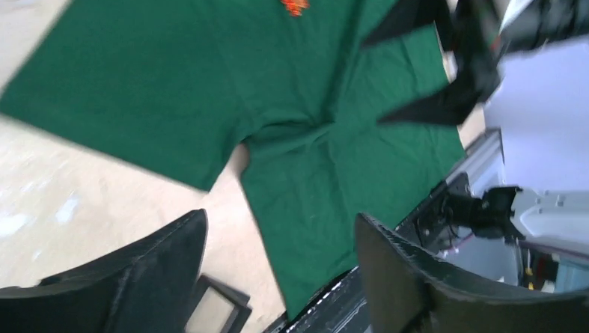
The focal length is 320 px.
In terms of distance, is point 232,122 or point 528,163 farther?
point 528,163

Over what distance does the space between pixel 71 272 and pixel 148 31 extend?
279mm

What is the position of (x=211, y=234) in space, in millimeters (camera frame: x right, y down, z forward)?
(-92, 75, 359)

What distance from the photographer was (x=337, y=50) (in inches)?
17.45

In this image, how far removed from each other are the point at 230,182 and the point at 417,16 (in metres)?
0.262

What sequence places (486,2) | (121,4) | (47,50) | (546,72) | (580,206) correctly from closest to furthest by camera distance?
(486,2), (47,50), (121,4), (580,206), (546,72)

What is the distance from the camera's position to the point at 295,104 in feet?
1.340

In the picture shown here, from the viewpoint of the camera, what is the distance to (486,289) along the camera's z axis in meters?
0.063

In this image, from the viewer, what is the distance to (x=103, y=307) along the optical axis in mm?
69

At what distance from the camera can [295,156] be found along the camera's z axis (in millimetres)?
418

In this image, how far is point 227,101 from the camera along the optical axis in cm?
35.4

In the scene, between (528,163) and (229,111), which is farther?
(528,163)

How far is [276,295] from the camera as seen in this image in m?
0.422

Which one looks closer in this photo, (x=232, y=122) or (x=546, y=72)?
(x=232, y=122)

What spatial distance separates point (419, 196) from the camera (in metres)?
0.602

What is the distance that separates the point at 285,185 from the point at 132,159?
18.1 cm

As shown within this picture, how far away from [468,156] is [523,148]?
0.183 meters

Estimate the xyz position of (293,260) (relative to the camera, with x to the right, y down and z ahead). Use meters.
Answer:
(-0.002, 0.124, 0.430)

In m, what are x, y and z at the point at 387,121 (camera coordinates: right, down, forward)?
(0.092, -0.045, 0.319)

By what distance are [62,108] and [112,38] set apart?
0.074 m

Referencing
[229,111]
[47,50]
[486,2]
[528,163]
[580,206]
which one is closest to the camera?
[486,2]

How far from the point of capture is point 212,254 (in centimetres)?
36.1

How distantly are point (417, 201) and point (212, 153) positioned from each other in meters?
0.412
